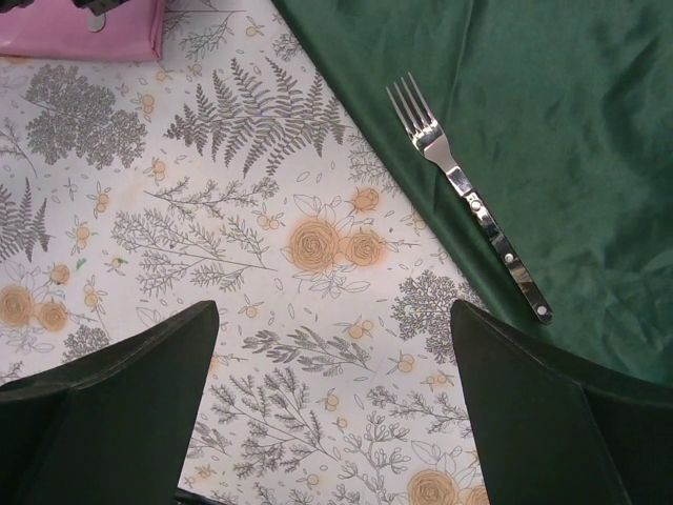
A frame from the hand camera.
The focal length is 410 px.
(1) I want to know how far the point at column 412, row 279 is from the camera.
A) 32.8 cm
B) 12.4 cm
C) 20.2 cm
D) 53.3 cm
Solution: A
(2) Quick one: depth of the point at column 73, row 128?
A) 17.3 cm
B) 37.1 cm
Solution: B
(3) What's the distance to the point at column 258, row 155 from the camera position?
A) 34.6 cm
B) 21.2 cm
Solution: A
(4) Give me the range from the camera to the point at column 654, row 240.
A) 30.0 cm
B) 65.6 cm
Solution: A
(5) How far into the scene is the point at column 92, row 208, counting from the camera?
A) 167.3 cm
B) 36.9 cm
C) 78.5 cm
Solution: B
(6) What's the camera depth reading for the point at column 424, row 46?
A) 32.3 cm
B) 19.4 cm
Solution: A
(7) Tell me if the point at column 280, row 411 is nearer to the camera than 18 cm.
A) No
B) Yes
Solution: A
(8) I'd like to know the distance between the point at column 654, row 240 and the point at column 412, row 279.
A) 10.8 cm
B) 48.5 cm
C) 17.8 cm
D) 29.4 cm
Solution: C
